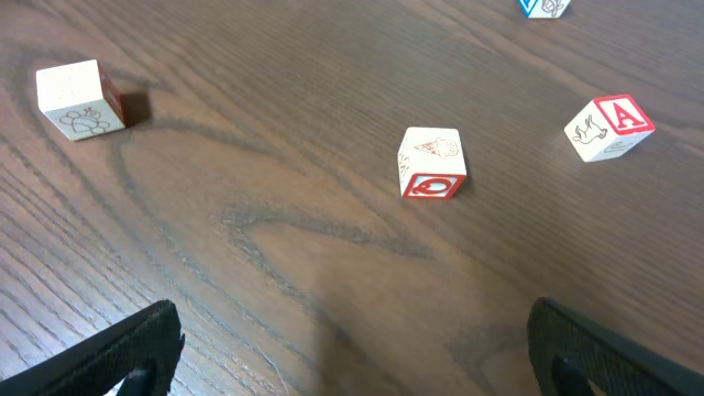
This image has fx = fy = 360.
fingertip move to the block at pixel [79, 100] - Left: 5.7 inches, up: 1.5 inches, forward: 4.7 inches
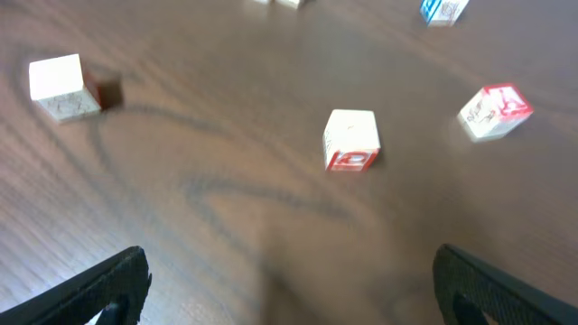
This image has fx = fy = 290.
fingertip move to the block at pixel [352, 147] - Right: 1.7 inches, up: 0.0 inches, forward: 4.1 inches
